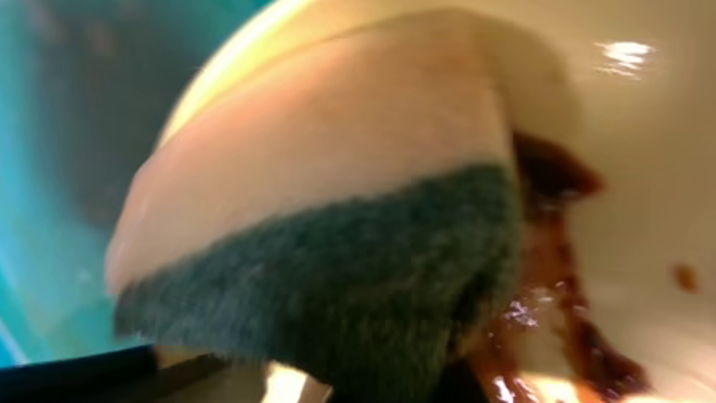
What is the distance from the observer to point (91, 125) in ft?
0.44

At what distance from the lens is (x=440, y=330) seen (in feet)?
0.26

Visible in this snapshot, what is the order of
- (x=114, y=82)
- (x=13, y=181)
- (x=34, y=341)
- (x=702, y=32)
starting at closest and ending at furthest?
1. (x=702, y=32)
2. (x=114, y=82)
3. (x=13, y=181)
4. (x=34, y=341)

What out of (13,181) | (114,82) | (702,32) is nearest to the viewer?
(702,32)

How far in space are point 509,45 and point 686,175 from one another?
1.32 inches

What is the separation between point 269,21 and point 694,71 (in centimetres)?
6.7

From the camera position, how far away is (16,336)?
22.6 cm

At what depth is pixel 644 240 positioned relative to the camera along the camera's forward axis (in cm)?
8.2

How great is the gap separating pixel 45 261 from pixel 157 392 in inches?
3.83

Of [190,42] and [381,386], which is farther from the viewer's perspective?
[190,42]

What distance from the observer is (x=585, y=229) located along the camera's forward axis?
84mm

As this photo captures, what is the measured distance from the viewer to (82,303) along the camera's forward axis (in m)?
0.19

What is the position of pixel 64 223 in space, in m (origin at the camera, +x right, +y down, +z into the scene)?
(-0.088, 0.006, 0.166)

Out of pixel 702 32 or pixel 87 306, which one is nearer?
pixel 702 32

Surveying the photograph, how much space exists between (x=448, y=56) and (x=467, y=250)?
0.03 metres

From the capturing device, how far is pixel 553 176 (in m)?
0.08

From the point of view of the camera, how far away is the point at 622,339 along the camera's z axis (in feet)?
0.30

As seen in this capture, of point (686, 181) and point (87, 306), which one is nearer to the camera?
point (686, 181)

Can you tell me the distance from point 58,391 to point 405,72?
82mm

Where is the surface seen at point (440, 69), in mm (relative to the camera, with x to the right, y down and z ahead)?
(13, -20, 77)

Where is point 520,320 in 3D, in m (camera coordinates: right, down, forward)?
(0.030, 0.022, 0.095)

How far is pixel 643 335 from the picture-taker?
0.09 m
